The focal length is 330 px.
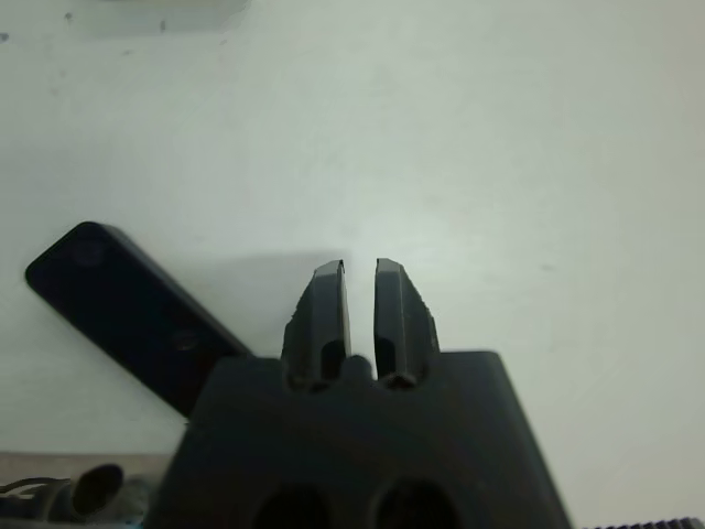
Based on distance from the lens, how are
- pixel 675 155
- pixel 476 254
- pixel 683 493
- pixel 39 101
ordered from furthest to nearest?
pixel 683 493, pixel 675 155, pixel 476 254, pixel 39 101

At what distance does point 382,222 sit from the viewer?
138mm

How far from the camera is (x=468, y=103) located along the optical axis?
0.142 meters

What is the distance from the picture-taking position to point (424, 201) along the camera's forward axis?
14.2 cm

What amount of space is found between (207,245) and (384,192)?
72mm

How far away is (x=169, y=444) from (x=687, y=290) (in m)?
0.290

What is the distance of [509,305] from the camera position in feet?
0.529

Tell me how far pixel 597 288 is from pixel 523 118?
0.321 feet

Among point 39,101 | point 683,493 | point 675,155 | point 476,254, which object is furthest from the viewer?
point 683,493

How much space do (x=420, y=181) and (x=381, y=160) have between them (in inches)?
0.75

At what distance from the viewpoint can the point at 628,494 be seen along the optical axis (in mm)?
208

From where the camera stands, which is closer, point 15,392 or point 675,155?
point 15,392

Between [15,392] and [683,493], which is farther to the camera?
[683,493]

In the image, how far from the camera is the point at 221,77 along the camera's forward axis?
11.5cm

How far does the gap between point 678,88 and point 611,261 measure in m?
0.106

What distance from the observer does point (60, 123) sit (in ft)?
0.340

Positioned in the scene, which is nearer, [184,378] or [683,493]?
[184,378]

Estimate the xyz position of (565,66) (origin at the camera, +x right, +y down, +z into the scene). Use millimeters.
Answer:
(96, -103, 154)

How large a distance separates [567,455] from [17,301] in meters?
0.265

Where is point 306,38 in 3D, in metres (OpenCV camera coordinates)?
(-0.021, -0.091, 0.122)

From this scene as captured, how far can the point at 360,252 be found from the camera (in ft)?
0.450

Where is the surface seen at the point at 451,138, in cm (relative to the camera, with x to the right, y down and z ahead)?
(3.8, -6.3, 14.2)

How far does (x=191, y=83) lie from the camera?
0.370 ft
